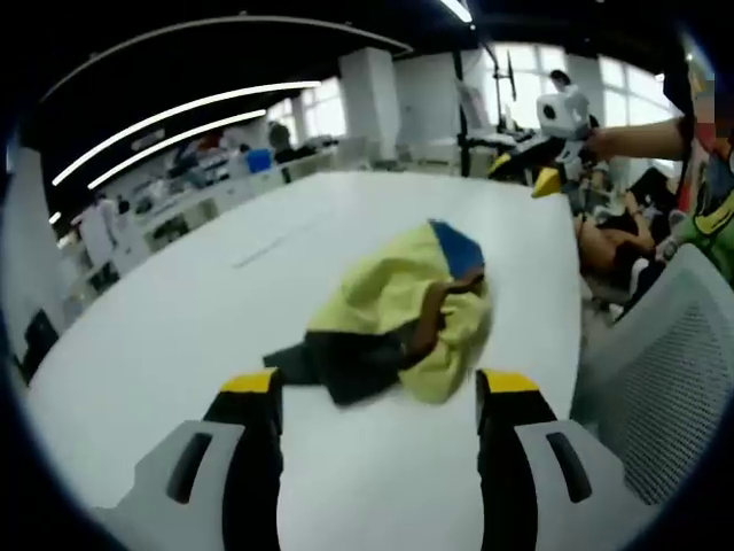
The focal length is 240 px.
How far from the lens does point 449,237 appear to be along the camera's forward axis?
0.987 feet

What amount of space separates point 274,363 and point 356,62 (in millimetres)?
4883

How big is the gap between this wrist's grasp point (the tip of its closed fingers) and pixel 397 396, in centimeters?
9.9

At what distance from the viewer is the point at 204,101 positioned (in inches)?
114.93

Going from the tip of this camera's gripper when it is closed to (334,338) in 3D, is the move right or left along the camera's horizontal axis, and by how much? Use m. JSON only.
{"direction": "left", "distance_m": 0.035}

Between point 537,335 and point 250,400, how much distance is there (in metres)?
0.27

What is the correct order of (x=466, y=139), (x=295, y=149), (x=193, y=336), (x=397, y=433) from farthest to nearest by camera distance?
(x=295, y=149)
(x=466, y=139)
(x=193, y=336)
(x=397, y=433)

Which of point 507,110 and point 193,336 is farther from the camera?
point 507,110

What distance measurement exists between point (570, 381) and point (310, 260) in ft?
1.40

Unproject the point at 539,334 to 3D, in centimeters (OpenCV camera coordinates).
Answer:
(18.1, 7.2, 22.1)

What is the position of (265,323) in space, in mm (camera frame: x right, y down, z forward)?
(-151, 72, 299)

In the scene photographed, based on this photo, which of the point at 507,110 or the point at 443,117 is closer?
the point at 507,110

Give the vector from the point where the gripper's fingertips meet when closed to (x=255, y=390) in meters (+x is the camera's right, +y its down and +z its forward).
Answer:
(-0.048, 0.000, -0.041)

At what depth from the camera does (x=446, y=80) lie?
11.257ft

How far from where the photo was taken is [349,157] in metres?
2.52

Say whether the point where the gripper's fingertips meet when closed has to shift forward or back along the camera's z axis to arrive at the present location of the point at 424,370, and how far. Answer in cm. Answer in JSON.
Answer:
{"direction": "forward", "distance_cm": 6.6}

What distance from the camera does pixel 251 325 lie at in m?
0.30

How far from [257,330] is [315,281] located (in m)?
0.12

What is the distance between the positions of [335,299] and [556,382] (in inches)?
9.22

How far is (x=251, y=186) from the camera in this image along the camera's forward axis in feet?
6.84

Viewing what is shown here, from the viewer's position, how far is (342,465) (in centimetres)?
14.7

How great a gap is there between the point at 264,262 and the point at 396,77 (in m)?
5.23

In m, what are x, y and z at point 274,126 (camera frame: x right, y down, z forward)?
(-1.932, -2.698, 3.733)

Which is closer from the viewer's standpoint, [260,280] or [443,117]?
[260,280]

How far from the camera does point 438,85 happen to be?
355.4cm

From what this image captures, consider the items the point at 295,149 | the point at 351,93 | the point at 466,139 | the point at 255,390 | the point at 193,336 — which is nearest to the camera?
the point at 255,390

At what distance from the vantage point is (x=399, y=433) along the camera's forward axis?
16.7cm
